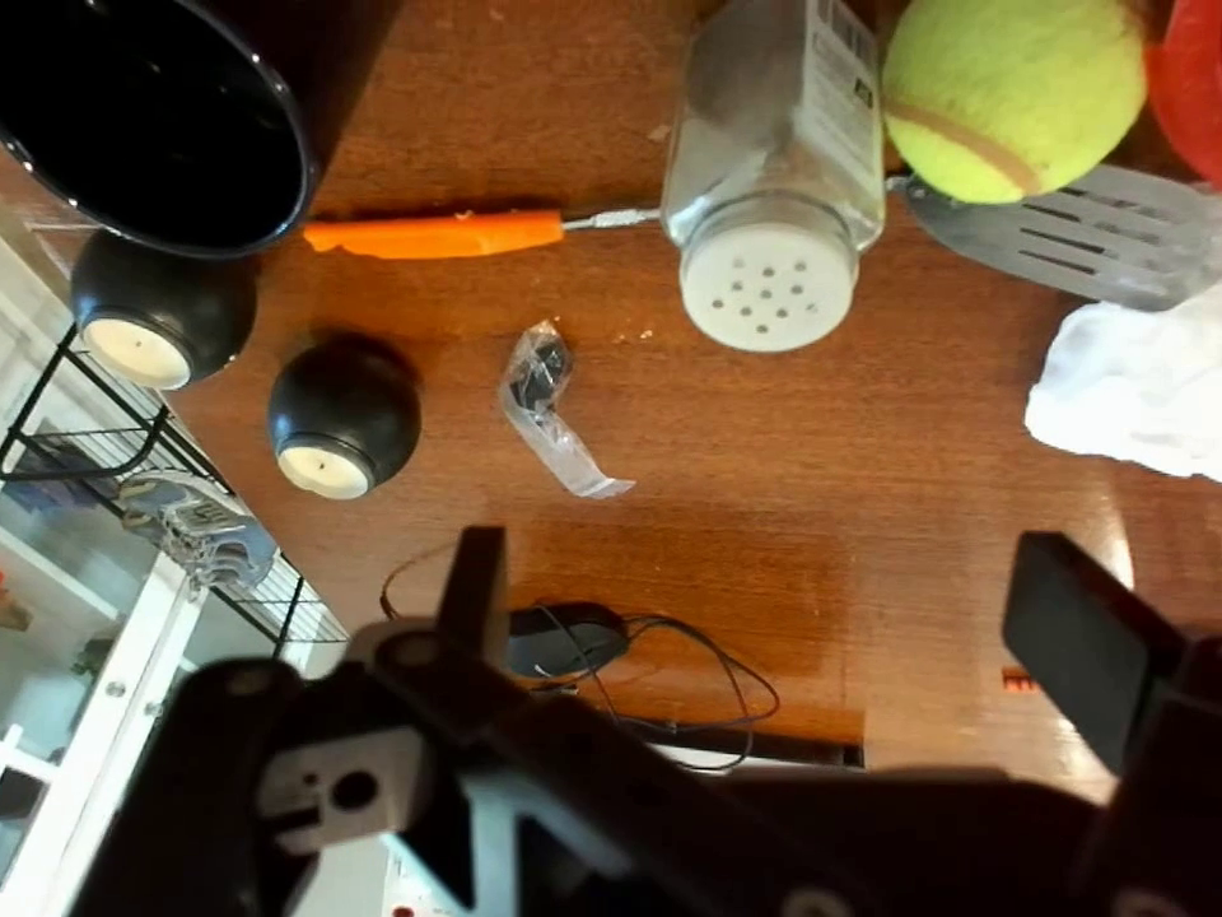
Given that the corded black mouse won't move, must the crumpled white wad go left or right to reach it?
left
Say right or left: which way should the tennis ball move to be centred horizontally in this photo?
left
From this view, does the round black vessel appear narrower than 10 cm?
yes
Is the round black vessel positioned on the right or on the left of the dark mug, as seen in the image?
right
The corded black mouse is the target. Which way does the slotted metal blade have to move in the image to reach it, right or left?
left
Versus the orange handle, is the slotted metal blade further right or further left in the image?
right
If someone slid the orange handle over to the corded black mouse, would it travel up or down in the frame?
down
